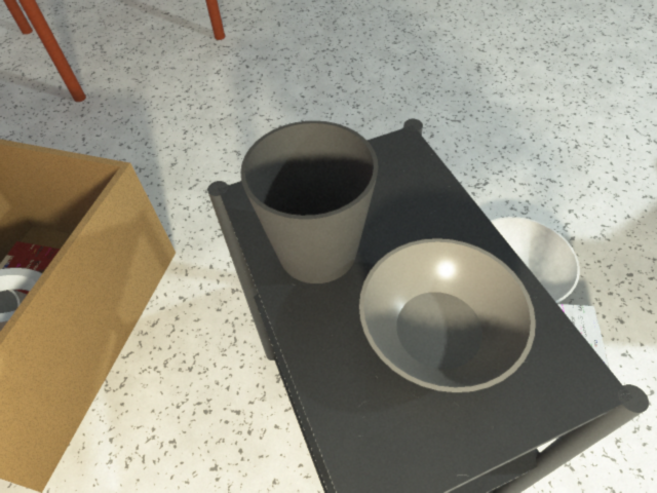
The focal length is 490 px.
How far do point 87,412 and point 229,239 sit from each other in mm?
408

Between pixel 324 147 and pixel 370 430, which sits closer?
pixel 370 430

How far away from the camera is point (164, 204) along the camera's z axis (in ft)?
3.080

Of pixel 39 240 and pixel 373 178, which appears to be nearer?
pixel 373 178

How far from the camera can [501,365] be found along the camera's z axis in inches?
12.44

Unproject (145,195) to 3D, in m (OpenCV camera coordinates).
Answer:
(-0.278, -0.077, 0.744)

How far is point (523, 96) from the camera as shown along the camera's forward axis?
1.084 meters

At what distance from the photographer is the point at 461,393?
1.078ft

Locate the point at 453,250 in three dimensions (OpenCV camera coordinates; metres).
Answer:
(0.092, 0.003, 0.361)

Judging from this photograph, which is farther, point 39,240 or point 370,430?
point 39,240

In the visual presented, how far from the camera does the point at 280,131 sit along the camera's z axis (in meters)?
0.348

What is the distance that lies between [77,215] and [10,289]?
20.3 cm

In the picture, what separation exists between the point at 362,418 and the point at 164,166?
814mm

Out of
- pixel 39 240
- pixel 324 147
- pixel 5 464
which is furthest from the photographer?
pixel 39 240

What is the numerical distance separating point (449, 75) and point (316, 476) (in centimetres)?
90.5

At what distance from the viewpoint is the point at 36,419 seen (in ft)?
2.003

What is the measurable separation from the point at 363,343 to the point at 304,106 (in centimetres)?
83.8

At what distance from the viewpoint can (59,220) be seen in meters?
0.872

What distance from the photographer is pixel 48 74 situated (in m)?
1.207

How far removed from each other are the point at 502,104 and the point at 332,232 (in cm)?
89.5

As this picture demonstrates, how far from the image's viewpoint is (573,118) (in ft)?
3.393

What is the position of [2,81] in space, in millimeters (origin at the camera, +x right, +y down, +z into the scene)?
(-795, -402, 1198)

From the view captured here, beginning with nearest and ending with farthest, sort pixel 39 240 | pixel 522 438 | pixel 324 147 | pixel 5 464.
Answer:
pixel 522 438 < pixel 324 147 < pixel 5 464 < pixel 39 240
